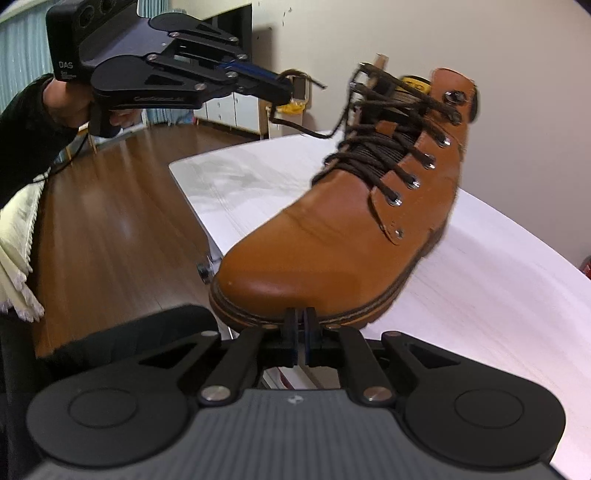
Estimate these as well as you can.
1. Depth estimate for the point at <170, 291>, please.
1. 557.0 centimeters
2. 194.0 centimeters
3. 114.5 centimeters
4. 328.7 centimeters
3
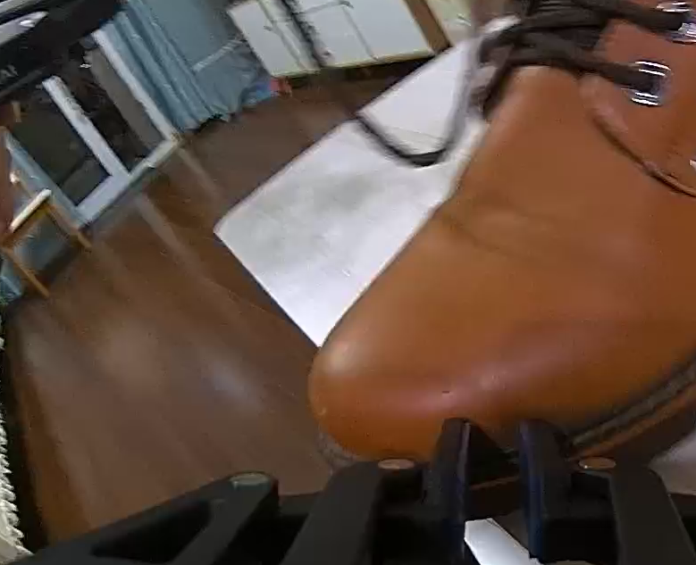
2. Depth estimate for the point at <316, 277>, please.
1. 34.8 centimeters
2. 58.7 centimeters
1
